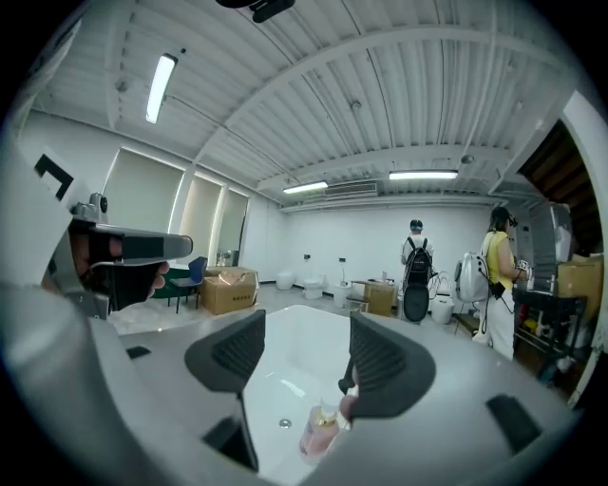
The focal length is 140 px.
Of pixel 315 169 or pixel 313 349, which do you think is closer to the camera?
pixel 313 349

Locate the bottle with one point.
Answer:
(321,430)

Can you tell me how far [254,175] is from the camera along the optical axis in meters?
3.467

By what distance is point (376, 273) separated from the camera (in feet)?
11.146

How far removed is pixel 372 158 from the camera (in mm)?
2133

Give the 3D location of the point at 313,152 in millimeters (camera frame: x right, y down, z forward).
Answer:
(121, -1715, 2452)

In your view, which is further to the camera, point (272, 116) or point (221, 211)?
point (221, 211)

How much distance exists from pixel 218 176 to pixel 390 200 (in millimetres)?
4335

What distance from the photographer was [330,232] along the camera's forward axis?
4.282 meters

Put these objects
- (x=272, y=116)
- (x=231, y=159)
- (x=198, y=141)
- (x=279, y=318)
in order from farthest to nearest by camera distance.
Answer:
1. (x=231, y=159)
2. (x=198, y=141)
3. (x=272, y=116)
4. (x=279, y=318)

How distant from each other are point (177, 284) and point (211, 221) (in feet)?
6.739

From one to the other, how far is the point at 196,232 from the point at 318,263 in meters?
3.446

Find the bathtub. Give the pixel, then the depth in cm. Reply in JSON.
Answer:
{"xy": [302, 335], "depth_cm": 123.9}

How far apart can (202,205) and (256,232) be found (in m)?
1.721

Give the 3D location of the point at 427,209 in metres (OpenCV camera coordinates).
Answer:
(2.959, -0.826, 2.877)

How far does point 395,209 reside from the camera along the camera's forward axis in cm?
331.9

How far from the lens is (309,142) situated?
7.264 feet

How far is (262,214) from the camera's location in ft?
14.654

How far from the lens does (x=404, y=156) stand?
1.848 meters
